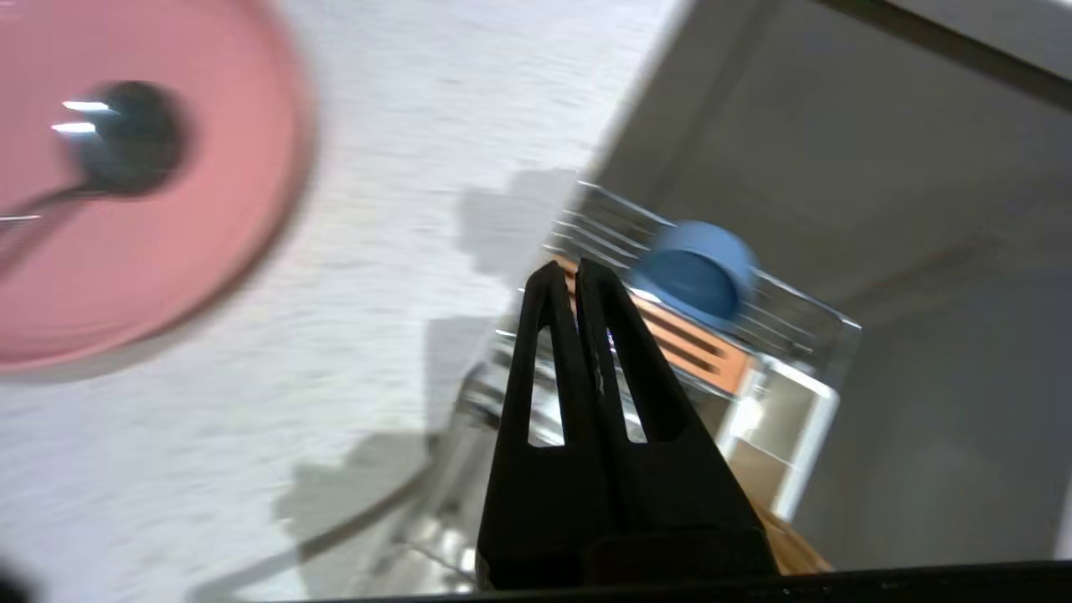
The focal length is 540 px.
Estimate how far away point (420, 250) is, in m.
0.24
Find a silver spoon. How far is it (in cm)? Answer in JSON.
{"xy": [126, 138], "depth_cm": 23.3}
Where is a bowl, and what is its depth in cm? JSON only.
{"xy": [695, 276], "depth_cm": 51.3}
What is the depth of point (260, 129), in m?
0.25
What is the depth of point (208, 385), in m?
0.23
